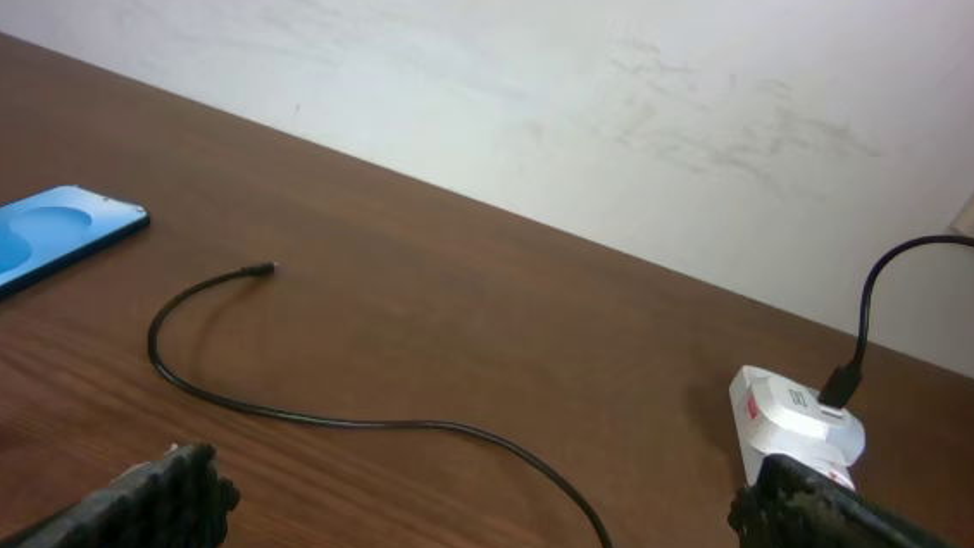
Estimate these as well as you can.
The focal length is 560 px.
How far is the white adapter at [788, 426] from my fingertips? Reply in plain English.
Roughly 31.4cm.
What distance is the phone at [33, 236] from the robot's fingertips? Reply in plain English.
41.0cm in a straight line.
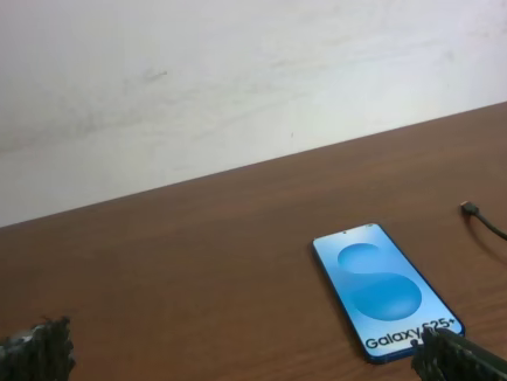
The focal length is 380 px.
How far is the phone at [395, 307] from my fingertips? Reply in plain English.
Roughly 24.5cm.
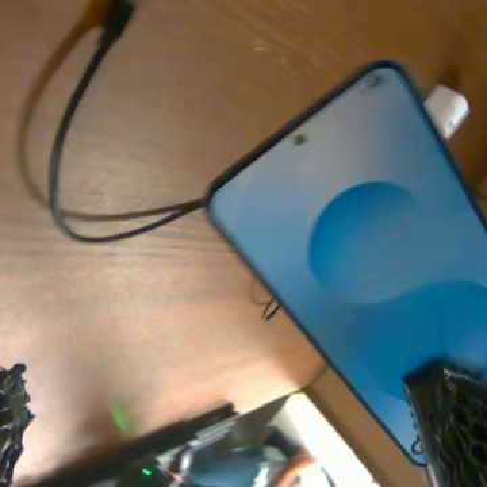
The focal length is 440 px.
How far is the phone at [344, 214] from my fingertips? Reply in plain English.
Roughly 7.5cm.
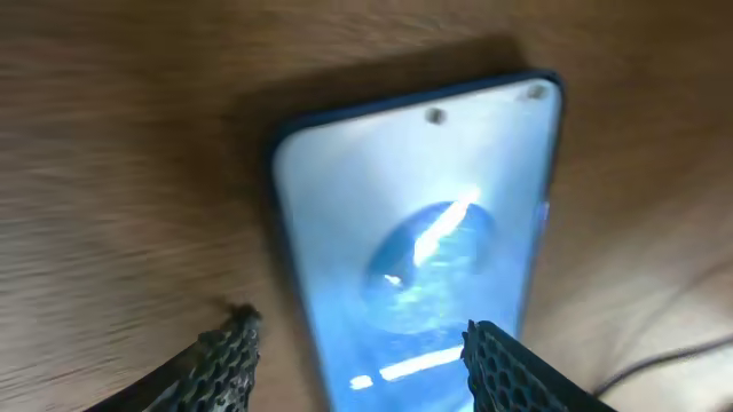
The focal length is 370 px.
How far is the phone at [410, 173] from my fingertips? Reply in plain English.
Roughly 4.4cm.
